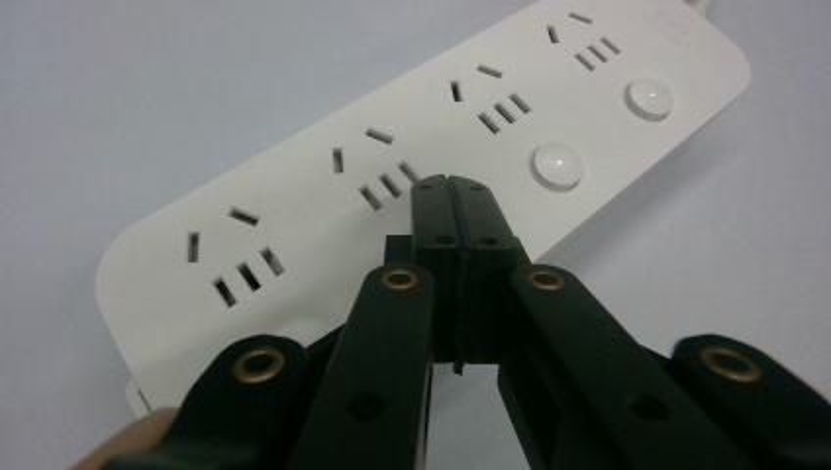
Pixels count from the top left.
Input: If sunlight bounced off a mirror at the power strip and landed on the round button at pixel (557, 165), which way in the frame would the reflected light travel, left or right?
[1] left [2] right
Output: [2] right
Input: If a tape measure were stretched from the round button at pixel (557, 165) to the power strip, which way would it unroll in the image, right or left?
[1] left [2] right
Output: [1] left
